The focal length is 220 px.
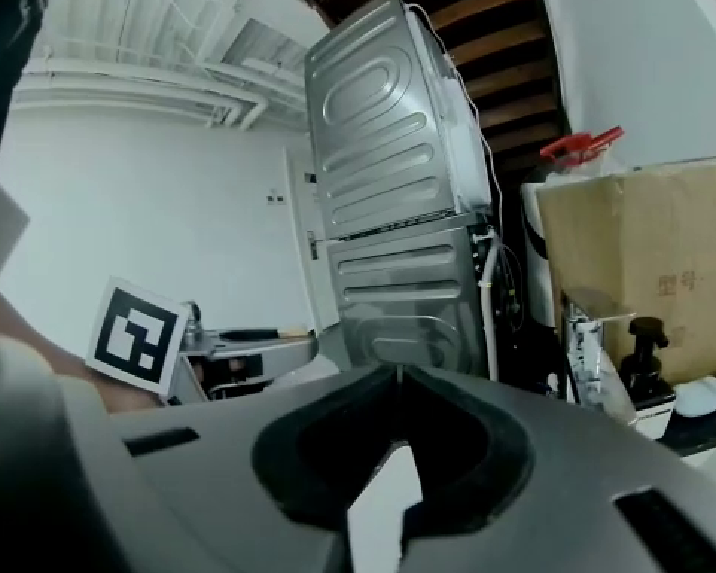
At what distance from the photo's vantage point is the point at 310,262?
248.6 centimetres

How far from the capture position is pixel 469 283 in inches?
20.35

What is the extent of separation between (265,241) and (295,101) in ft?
4.60

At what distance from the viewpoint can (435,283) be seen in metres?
0.57

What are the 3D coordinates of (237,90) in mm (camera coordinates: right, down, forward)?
(-1059, -1513, 1352)

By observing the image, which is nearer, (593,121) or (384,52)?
(384,52)

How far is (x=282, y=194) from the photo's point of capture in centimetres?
222.2

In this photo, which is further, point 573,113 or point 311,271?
point 311,271

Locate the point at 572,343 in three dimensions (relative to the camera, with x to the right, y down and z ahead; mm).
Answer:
(211, 67, 166)

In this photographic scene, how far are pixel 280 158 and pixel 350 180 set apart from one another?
2023mm

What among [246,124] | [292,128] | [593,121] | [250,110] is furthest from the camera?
[292,128]

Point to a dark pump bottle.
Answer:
[645,360]

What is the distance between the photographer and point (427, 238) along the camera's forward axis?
0.55 metres

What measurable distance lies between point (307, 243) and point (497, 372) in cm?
225.9

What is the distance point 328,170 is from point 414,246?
0.40 metres

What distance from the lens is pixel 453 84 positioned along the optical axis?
49.2 centimetres

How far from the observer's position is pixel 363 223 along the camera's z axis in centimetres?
67.2

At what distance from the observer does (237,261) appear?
1.93 metres
